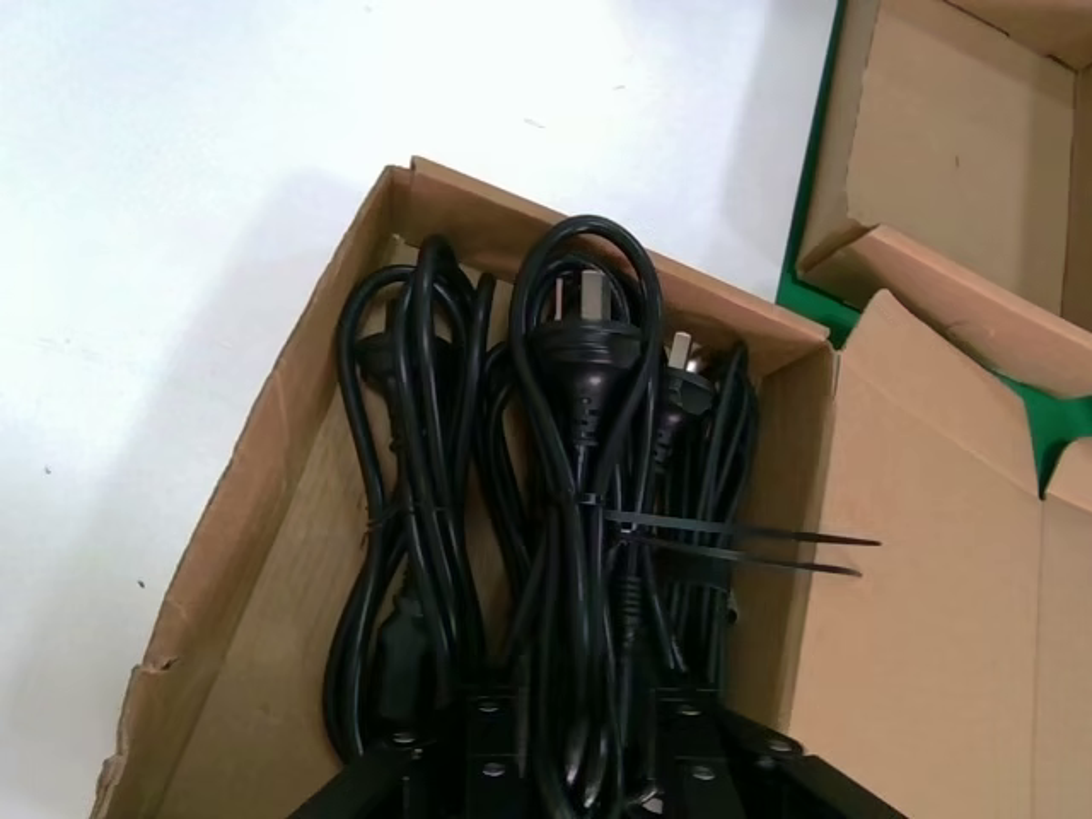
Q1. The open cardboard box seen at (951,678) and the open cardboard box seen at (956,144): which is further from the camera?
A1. The open cardboard box seen at (956,144).

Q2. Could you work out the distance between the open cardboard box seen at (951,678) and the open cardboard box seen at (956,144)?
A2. 0.302 m.

